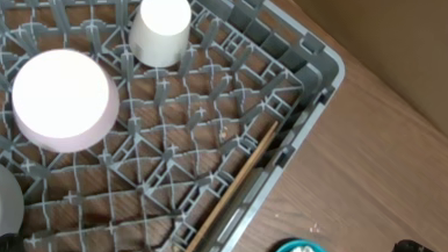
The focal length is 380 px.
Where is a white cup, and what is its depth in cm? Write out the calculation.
Location: (160, 27)
Edges: (132, 24), (188, 30)
Apparent span = sqrt((188 - 132)^2 + (30 - 24)^2) = 56 px
Actual span ≈ 6.5 cm
Depth = focal length * actual span / apparent span = 380 * 6.5 / 56 = 44.1 cm
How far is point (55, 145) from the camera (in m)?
0.407
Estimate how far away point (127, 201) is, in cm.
46.6
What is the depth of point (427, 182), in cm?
57.8
